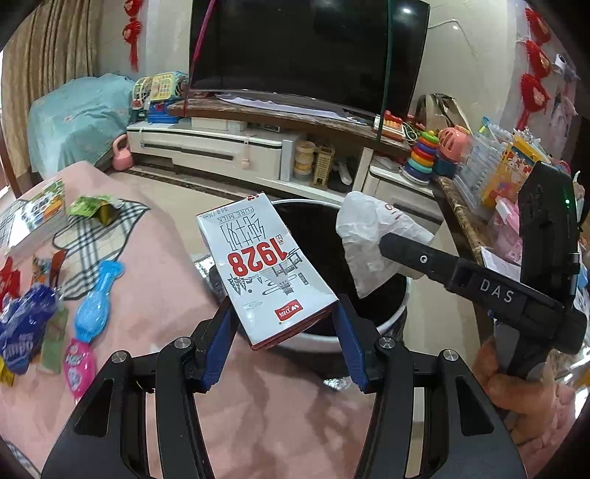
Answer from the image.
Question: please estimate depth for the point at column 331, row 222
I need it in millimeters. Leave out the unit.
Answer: 306

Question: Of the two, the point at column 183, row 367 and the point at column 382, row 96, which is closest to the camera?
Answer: point at column 183, row 367

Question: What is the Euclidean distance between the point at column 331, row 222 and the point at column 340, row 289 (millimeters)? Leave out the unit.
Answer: 93

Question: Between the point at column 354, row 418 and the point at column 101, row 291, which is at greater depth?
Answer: point at column 101, row 291

